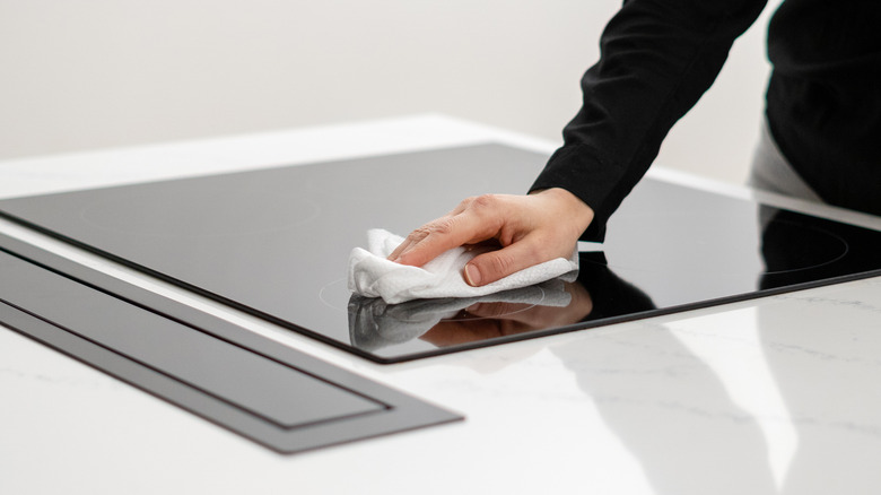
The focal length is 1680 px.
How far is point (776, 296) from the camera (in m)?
1.28
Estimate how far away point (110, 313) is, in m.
1.20
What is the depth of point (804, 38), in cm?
162.3
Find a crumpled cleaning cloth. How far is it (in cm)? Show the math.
Location: (436, 271)
Opposite edges: (350, 271), (576, 274)
Size in the image = √((576 − 350)² + (274 − 271)²) = 226 px
True size ≈ 16.5 cm
Distance from the camera = focal length × true size ÷ size in the image = 1680 × 16.5 ÷ 226 = 122.7 cm
